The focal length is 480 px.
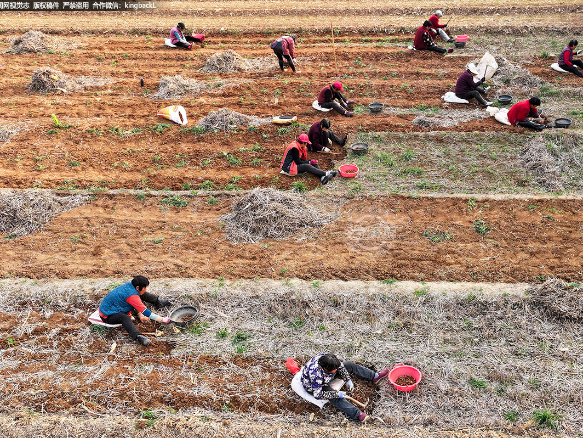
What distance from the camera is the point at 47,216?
29.5ft

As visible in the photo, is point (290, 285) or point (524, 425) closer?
point (524, 425)

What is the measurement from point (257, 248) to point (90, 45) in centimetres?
1299

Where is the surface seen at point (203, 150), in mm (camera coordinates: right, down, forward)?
(-2003, -1567, 10980)

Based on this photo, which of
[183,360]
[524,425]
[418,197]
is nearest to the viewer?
[524,425]

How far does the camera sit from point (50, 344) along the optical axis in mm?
6687

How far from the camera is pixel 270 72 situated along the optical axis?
47.9 feet

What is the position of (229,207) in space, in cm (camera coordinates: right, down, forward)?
(-117, -22, 910)

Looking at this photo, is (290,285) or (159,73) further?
(159,73)

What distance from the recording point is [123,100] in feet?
43.5

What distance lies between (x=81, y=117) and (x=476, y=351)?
1086cm

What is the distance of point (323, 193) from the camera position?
9284mm

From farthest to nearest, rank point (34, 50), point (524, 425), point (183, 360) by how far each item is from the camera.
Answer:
1. point (34, 50)
2. point (183, 360)
3. point (524, 425)

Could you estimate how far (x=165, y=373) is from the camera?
6222mm

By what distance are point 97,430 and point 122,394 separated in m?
0.54

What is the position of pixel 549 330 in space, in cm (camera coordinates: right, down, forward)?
(350, 150, 649)

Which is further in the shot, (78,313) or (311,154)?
(311,154)

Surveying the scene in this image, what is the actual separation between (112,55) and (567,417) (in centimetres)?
1622

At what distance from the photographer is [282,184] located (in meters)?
9.65

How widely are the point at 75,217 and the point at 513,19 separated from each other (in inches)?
629

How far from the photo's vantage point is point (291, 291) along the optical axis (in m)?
7.23

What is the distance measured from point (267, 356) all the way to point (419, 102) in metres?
8.49

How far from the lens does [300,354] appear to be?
20.9 feet
